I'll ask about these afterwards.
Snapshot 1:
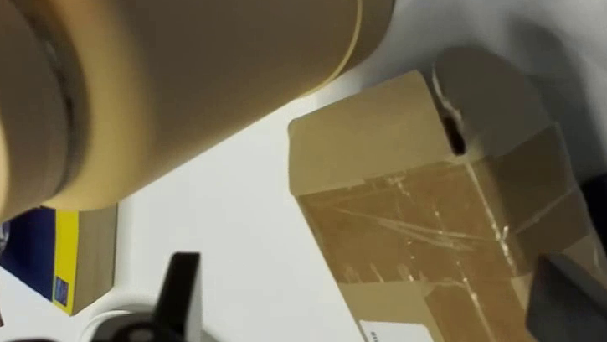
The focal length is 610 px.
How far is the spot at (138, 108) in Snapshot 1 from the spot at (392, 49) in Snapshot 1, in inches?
7.7 inches
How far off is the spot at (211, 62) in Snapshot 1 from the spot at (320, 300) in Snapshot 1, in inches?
10.3 inches
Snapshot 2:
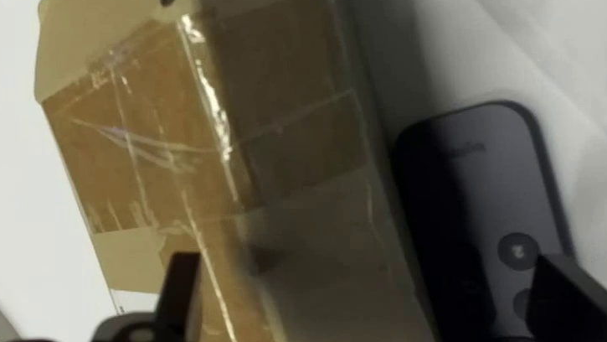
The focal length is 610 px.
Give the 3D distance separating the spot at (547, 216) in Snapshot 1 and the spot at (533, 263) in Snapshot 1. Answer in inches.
0.8 inches
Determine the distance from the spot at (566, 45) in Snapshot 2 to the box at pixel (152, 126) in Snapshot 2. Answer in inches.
5.0 inches
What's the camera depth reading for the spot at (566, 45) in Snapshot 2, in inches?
7.7 inches
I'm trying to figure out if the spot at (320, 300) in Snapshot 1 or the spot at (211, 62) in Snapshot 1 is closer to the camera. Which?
The spot at (211, 62) in Snapshot 1
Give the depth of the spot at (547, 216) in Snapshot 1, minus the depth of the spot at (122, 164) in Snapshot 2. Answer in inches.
2.3 inches
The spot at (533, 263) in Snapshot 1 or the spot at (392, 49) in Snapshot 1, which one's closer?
The spot at (533, 263) in Snapshot 1
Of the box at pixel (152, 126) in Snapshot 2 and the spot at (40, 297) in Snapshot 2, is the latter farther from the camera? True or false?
True
